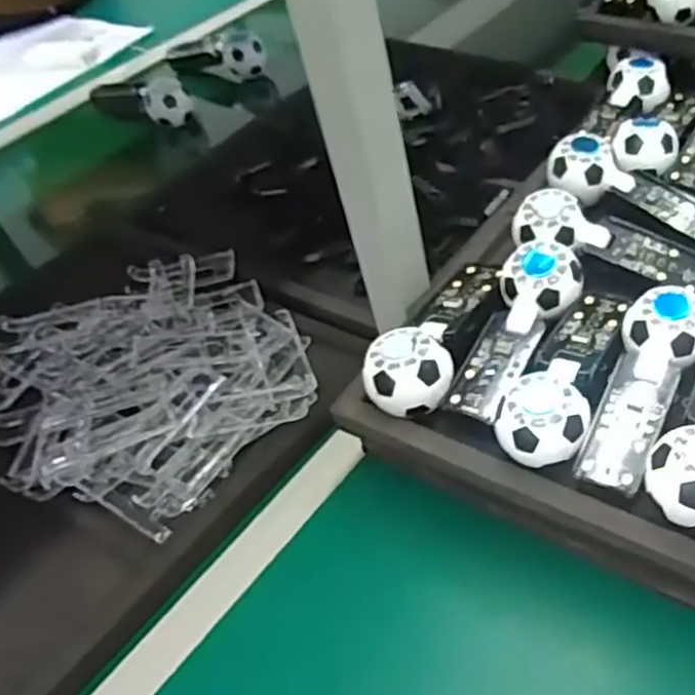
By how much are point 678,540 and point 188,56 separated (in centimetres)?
112.4

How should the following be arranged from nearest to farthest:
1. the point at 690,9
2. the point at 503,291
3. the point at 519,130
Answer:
the point at 503,291 → the point at 690,9 → the point at 519,130

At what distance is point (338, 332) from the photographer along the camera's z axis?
727 mm

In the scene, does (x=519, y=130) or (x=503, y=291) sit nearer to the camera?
(x=503, y=291)

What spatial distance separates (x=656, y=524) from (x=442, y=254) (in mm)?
457

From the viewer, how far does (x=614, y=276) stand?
0.541 metres

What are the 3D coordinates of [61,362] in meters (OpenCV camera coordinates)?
(-0.264, 0.025, 0.754)

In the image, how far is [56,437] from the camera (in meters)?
0.668

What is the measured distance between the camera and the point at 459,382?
0.504 metres

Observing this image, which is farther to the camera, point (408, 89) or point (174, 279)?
point (408, 89)

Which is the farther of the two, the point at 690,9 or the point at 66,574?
the point at 690,9

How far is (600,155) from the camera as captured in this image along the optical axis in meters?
0.626

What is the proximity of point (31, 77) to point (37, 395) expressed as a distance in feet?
2.666

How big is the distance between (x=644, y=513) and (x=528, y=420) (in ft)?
0.319

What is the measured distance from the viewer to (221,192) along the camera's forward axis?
93.0 cm

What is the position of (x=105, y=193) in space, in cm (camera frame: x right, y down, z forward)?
(-45.7, -28.8, 159.9)

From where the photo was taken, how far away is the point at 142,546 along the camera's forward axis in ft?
1.911

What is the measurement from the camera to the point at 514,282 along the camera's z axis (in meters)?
0.534

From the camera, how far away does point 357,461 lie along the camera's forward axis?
0.601m

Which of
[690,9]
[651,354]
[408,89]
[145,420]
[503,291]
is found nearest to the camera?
[651,354]

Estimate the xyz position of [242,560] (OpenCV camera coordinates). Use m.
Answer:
(-0.080, 0.175, 0.569)

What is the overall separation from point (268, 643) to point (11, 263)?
89.1cm

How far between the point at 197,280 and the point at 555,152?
39.2 centimetres
